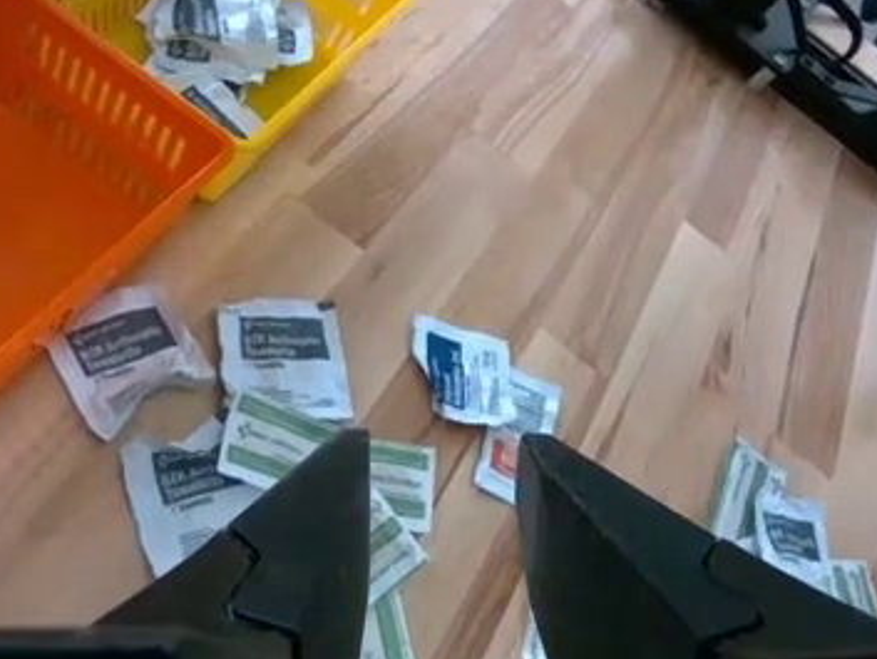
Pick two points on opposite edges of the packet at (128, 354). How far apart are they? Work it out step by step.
True span ≈ 4.9 cm
Opposite edges: (67, 391), (181, 324)
Span in pixels = √((181 − 67)² + (391 − 324)²) = 132 px
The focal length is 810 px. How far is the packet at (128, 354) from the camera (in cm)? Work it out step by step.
Distance from the camera = focal length × true span ÷ span in pixels = 810 × 4.9 ÷ 132 = 30.1 cm
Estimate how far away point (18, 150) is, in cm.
32.1
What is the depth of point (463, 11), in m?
0.496
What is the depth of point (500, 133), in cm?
45.3
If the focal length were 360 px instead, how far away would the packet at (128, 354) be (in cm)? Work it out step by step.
Distance from the camera = focal length × true span ÷ span in pixels = 360 × 4.9 ÷ 132 = 13.4 cm
